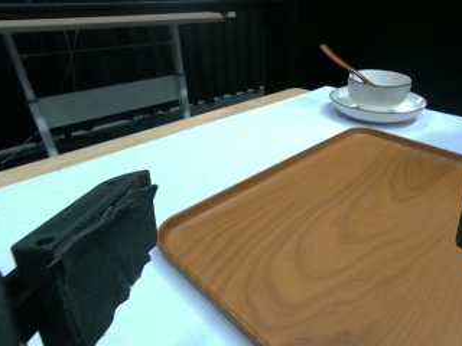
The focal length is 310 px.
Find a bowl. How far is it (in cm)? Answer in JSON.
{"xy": [377, 97], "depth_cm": 54.4}
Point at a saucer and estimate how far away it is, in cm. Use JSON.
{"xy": [410, 108], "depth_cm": 55.9}
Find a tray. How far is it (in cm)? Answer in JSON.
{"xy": [316, 248], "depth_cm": 28.4}
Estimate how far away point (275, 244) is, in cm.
28.9
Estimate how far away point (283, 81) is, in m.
1.574
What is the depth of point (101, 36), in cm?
181.9
